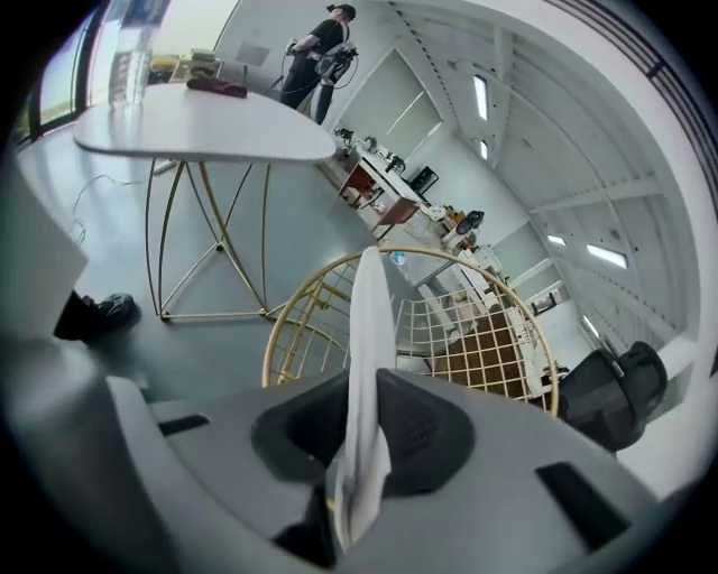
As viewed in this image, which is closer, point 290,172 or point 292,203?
point 292,203

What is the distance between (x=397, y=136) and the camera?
12.678 feet

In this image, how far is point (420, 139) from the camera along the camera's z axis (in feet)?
14.333

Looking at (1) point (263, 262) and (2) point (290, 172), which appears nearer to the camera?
(1) point (263, 262)

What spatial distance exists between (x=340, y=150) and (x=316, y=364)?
426.9 cm

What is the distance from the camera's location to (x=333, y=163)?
112.50 inches

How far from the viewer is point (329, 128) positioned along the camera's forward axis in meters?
2.670

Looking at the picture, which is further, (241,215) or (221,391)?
(241,215)

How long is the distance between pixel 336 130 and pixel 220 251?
3761mm

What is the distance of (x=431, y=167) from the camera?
5448 millimetres

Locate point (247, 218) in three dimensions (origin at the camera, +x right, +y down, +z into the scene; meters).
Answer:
(-0.700, -0.407, 0.876)

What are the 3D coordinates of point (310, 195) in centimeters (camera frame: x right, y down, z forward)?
(-46.8, -79.6, 137.3)

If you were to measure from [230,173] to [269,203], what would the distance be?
1.483 ft

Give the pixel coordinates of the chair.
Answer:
(477, 338)

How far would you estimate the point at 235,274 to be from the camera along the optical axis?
67.8 cm

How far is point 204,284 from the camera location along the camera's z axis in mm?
572

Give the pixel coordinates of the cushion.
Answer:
(369, 360)

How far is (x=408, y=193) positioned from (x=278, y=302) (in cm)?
143.5

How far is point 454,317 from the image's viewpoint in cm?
142.4
